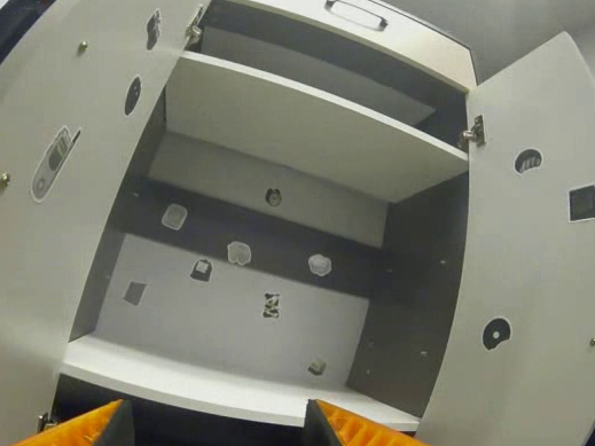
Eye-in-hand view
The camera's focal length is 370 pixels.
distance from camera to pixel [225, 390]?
Approx. 0.418 metres
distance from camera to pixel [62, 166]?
Approx. 0.194 metres
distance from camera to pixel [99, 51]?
Approx. 0.184 metres
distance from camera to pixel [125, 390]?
Approx. 0.308 metres
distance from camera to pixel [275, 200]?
Approx. 0.684 metres
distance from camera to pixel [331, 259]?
Approx. 0.695 metres
